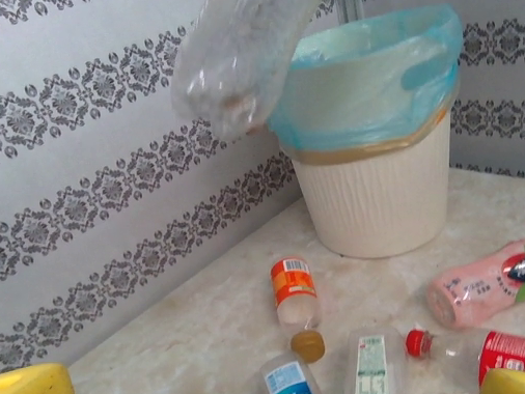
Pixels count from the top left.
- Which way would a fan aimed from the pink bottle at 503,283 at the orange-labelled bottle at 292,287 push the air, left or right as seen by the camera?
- Left.
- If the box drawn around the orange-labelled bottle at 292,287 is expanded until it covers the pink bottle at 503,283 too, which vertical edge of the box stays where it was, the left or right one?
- Left.
